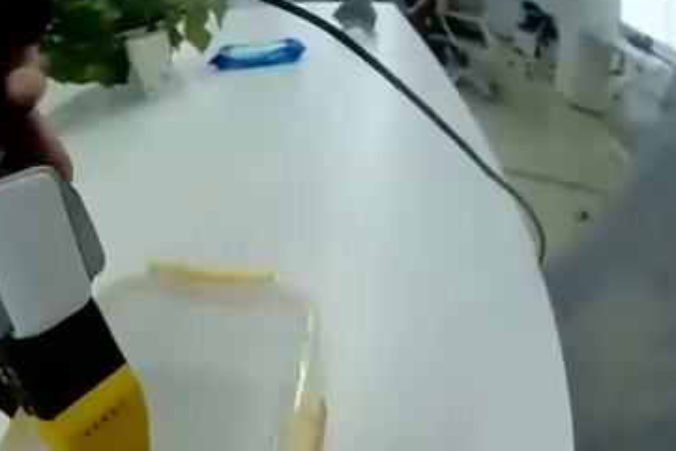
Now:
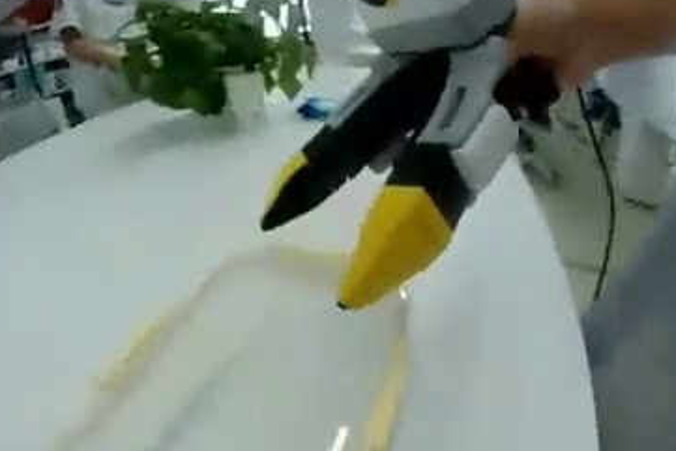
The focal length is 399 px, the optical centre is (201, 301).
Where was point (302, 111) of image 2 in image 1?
[215, 62]
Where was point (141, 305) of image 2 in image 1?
hidden
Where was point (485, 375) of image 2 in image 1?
[436, 361]
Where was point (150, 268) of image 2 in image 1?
hidden
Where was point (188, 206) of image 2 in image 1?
[97, 196]
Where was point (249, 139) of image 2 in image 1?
[160, 103]
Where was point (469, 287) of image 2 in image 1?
[411, 251]
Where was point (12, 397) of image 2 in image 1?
out of view
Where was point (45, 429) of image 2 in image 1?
out of view
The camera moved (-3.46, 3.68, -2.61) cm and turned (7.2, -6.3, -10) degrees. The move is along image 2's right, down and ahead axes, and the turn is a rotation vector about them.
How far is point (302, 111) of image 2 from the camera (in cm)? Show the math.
Same point in image 1: (215, 62)
Lens distortion: too large to triangulate
Estimated depth ≈ 75.7 cm
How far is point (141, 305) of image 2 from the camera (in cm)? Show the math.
Same point in image 1: hidden, so can't triangulate
Estimated depth ≈ 31.8 cm
